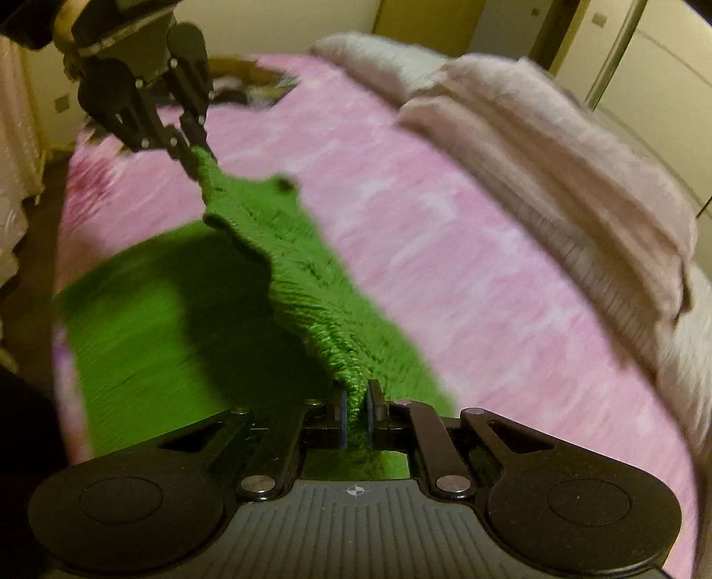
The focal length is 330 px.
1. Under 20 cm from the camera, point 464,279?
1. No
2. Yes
1.
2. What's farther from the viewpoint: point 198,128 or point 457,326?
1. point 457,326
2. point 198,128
1.
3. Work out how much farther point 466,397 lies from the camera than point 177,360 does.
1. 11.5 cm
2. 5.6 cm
2.
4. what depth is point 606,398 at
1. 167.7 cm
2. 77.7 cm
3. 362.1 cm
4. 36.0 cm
4.
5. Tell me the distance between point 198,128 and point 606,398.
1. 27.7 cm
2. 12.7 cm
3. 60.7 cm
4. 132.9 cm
3.
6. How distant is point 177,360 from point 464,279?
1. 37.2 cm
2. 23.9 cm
1.
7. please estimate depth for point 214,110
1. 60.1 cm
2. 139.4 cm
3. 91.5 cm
1.
